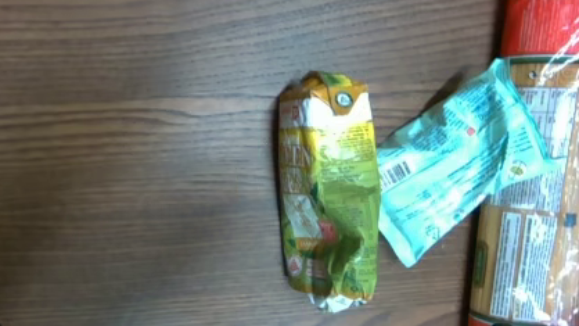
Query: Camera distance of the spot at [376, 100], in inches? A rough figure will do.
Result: Somewhere near 13 inches.
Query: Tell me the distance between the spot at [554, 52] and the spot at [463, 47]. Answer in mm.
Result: Best guess: 54 millimeters.
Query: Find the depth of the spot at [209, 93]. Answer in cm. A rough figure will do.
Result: Approximately 29 centimeters.
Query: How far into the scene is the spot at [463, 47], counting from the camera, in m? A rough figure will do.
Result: Around 0.34 meters.
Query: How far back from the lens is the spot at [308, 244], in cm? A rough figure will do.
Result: Depth: 29 centimeters.
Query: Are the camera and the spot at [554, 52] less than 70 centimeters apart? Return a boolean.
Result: True
